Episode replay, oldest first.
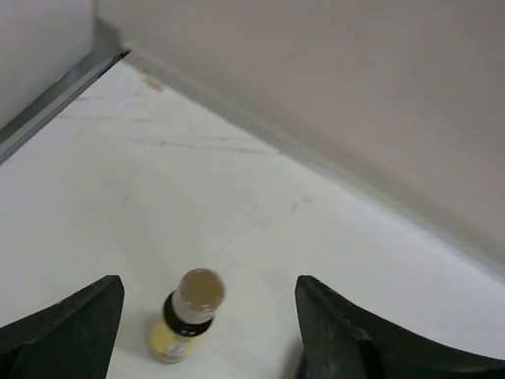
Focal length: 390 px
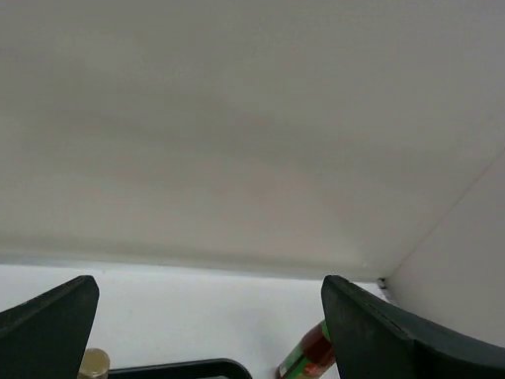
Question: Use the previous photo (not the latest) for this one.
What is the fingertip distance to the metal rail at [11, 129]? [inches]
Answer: 16.6 inches.

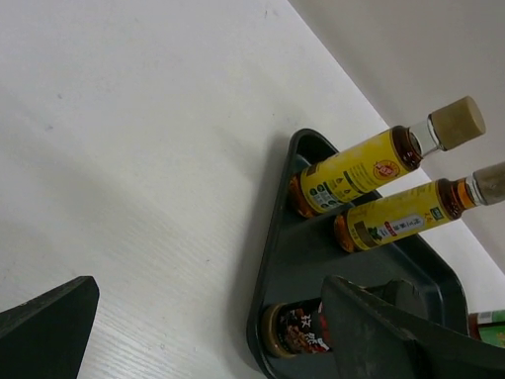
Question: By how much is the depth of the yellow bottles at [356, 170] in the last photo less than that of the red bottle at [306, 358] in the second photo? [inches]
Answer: 8.3 inches.

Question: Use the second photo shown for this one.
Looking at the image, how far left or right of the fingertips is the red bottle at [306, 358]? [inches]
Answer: 4.7 inches right.

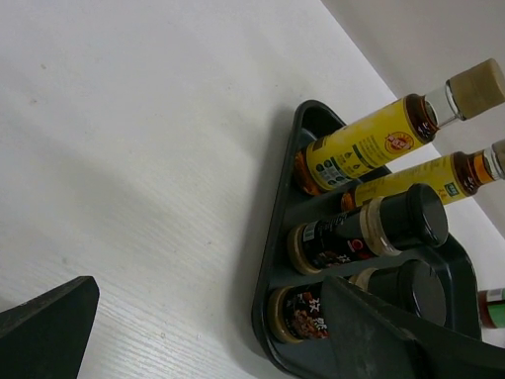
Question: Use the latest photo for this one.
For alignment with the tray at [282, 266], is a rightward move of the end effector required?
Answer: Yes.

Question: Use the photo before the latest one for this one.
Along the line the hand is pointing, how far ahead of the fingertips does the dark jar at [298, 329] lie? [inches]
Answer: 1.5 inches.

